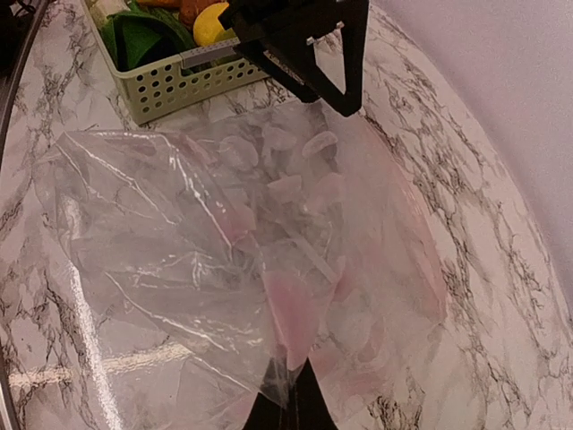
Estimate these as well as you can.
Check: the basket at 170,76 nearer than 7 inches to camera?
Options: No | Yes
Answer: No
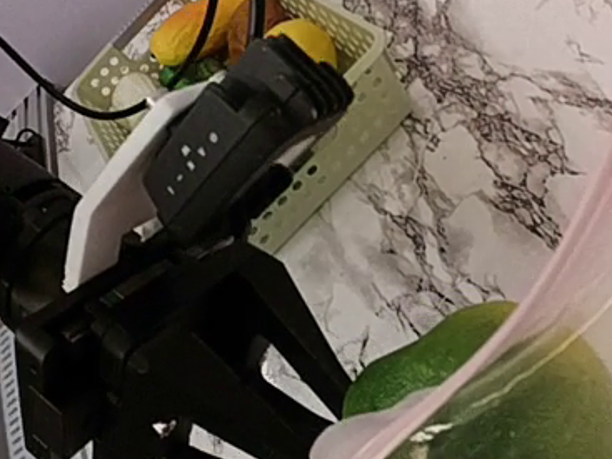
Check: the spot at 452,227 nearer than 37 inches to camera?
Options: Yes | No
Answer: Yes
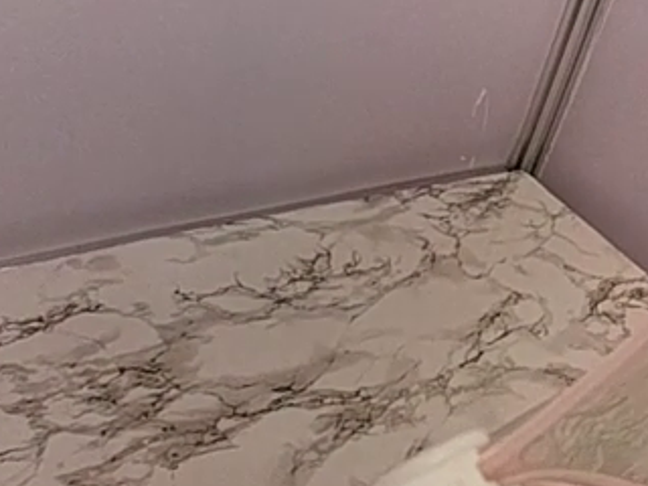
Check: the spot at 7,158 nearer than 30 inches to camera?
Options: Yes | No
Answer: Yes
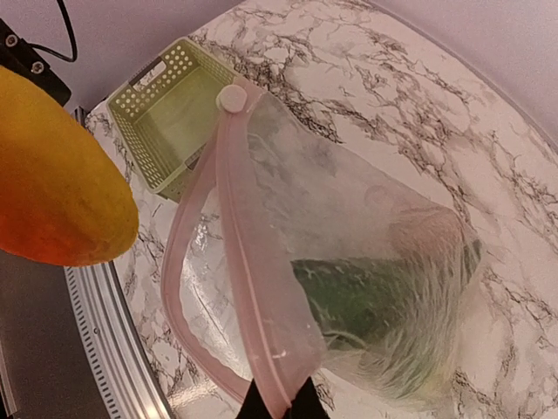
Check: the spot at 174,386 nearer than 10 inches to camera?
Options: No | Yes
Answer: No
